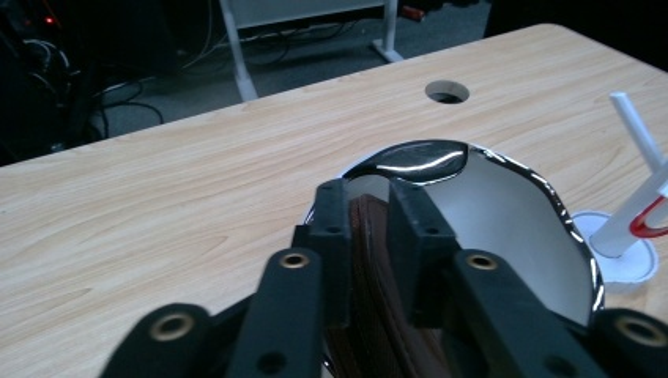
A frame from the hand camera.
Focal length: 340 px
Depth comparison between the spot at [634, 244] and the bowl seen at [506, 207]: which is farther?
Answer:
Between the spot at [634, 244] and the bowl seen at [506, 207], the greater distance from the camera belongs to the spot at [634, 244].
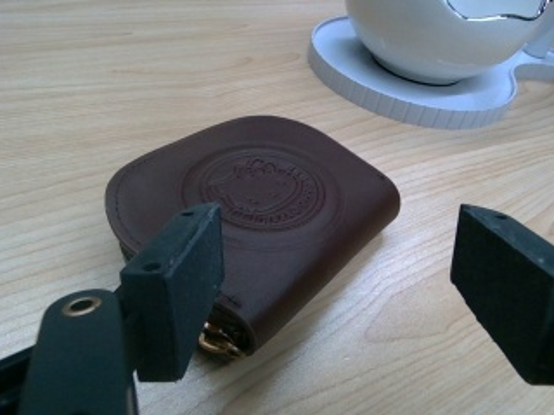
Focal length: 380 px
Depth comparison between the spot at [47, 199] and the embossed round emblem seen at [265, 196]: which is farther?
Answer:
Between the spot at [47, 199] and the embossed round emblem seen at [265, 196], the greater distance from the camera belongs to the spot at [47, 199].
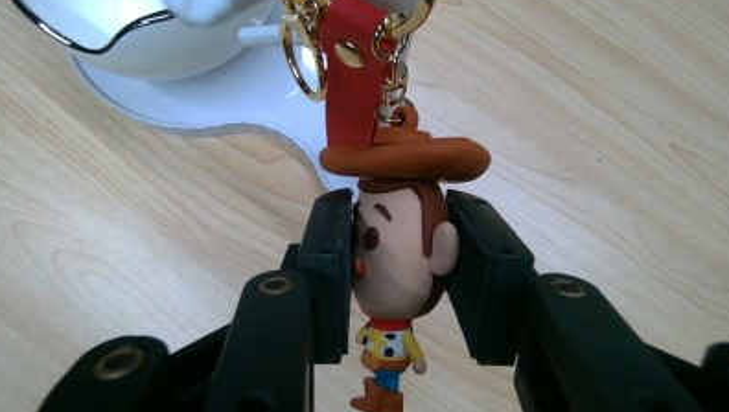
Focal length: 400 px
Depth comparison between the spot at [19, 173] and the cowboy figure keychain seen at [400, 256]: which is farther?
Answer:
Between the spot at [19, 173] and the cowboy figure keychain seen at [400, 256], the greater distance from the camera belongs to the spot at [19, 173].
